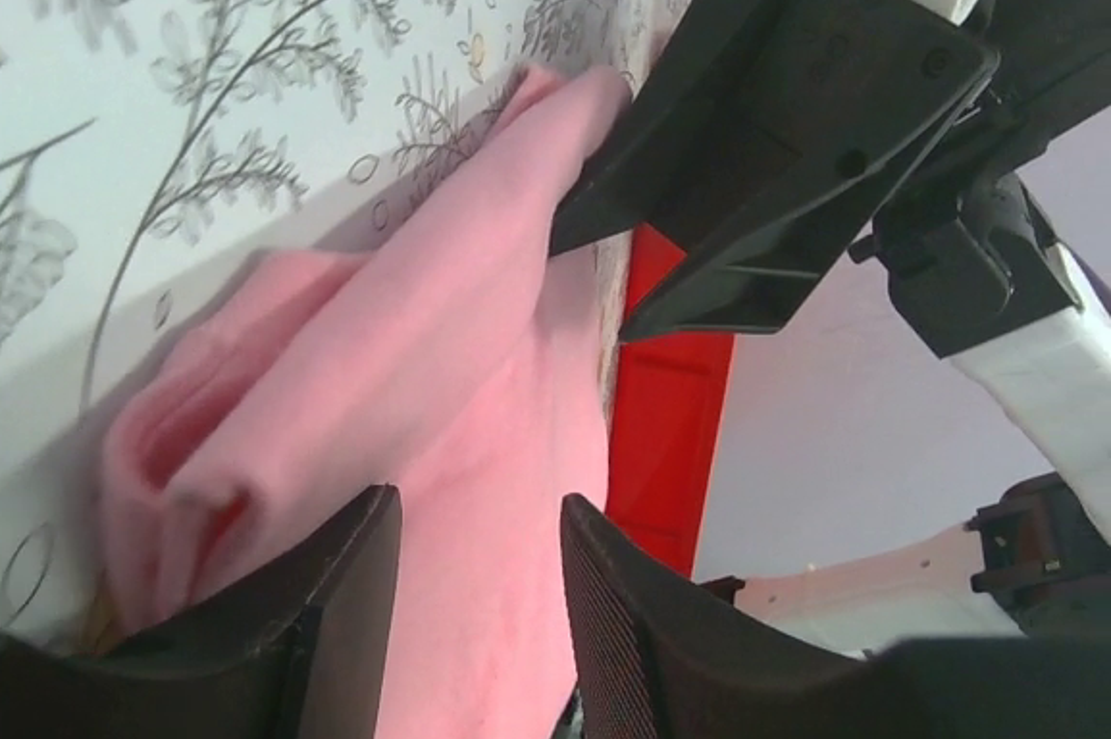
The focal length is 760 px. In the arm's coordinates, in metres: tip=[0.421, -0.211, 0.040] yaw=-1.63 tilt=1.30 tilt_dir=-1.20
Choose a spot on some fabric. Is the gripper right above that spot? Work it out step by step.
Fabric: at (428, 364)
Where the gripper would land: (359, 482)
Error right in the image: about 0.007 m
Error up in the image: about 0.025 m
Image right, in the arm's axes = (cos(yaw), sin(yaw)) = (cos(-1.63), sin(-1.63)) = (-0.059, -0.998)
Image up, in the arm's axes = (-sin(yaw), cos(yaw)) = (0.998, -0.059)
Move = error right * image right + error up * image up = 0.007 * (-0.059, -0.998) + 0.025 * (0.998, -0.059) = (0.025, -0.008) m
Target = tip + move = (0.421, -0.211) + (0.025, -0.008) = (0.446, -0.219) m
Length of the move = sqrt(0.025^2 + (-0.008)^2) = 0.026 m
Lined up (within 0.02 m)? 0.026 >= 0.02, so no
